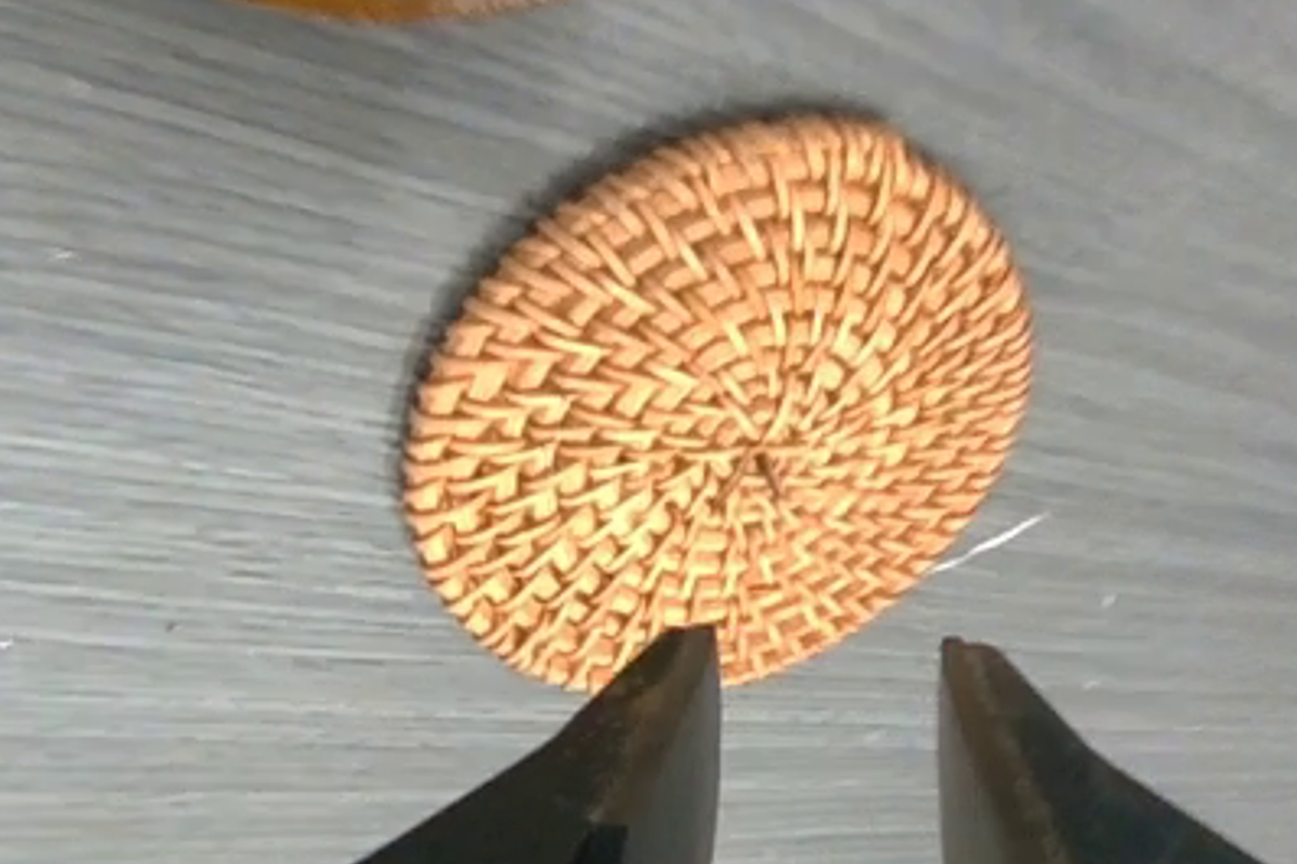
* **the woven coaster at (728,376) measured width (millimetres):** 95
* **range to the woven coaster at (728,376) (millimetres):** 198
